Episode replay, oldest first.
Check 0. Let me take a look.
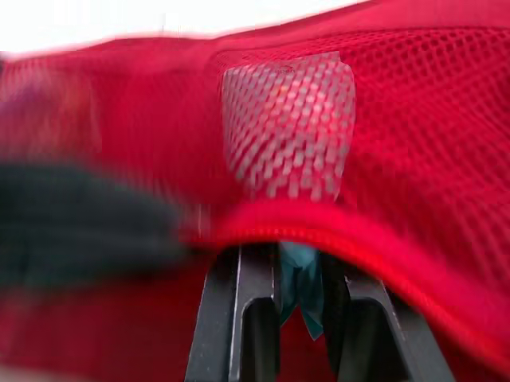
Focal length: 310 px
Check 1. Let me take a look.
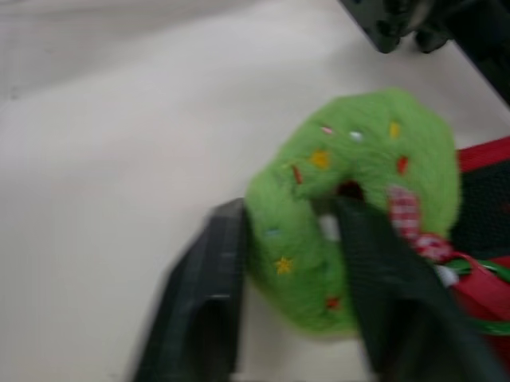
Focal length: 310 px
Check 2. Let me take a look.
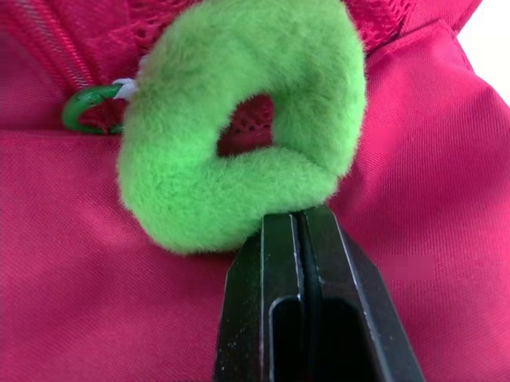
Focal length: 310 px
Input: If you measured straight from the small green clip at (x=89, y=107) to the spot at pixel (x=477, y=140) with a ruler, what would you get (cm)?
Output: Best guess: 11.7 cm.
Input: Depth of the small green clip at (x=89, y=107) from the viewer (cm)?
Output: Approximately 8.5 cm.
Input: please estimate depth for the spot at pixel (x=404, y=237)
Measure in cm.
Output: Around 8.3 cm.
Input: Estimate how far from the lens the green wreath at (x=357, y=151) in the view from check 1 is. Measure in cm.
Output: I'd estimate 9.1 cm.
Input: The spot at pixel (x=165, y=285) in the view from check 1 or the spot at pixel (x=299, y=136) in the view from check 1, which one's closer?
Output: Closer: the spot at pixel (x=165, y=285) in the view from check 1
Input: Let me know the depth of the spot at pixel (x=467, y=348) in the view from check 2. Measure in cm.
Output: That's 6.8 cm.
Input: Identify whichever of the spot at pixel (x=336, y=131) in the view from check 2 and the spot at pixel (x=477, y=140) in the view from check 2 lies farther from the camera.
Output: The spot at pixel (x=477, y=140) in the view from check 2 is further away.
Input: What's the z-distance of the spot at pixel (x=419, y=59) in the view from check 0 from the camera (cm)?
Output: The spot at pixel (x=419, y=59) in the view from check 0 sits about 11.4 cm away.
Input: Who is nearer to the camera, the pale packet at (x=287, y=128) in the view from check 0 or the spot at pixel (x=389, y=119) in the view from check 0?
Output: The pale packet at (x=287, y=128) in the view from check 0 sits closer.
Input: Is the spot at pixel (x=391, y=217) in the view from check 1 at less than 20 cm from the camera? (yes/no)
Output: yes
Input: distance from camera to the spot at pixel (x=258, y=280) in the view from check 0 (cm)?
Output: Maybe 6.3 cm.
